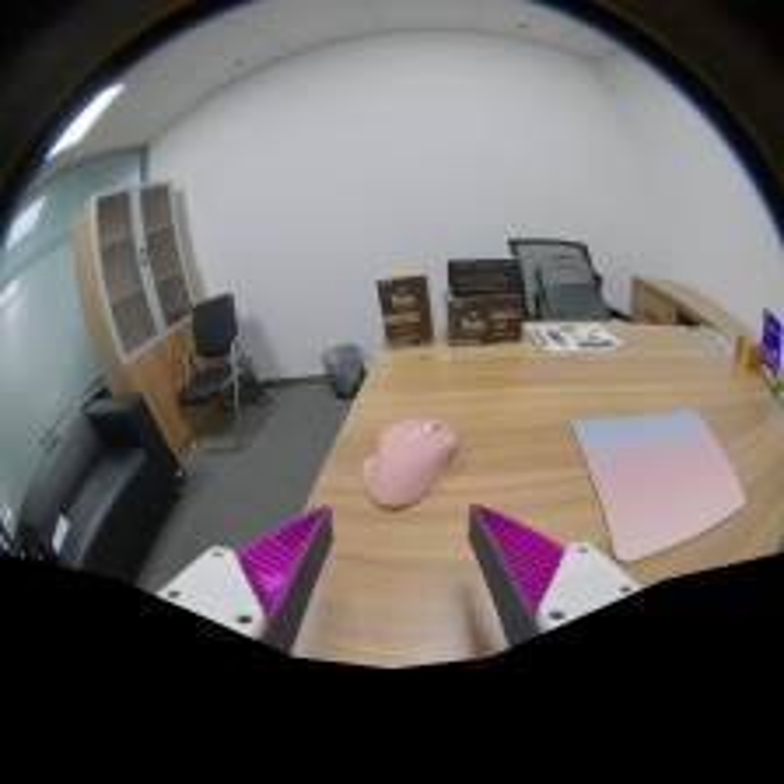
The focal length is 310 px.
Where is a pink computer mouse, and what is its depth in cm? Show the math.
Position in the image: (411, 460)
Edges: (379, 442), (436, 482)
Size in the image = √((436 - 379)² + (482 - 442)²) = 70 px
Real size ≈ 7.3 cm
Distance = focal length · real size / size in the image = 310 · 7.3 / 70 = 32.3 cm
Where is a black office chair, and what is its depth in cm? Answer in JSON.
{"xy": [554, 274], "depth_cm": 111.3}
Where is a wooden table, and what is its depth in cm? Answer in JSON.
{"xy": [491, 393], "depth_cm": 44.2}
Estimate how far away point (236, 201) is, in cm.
155.3
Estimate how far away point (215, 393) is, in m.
1.54
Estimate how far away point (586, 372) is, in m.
0.45
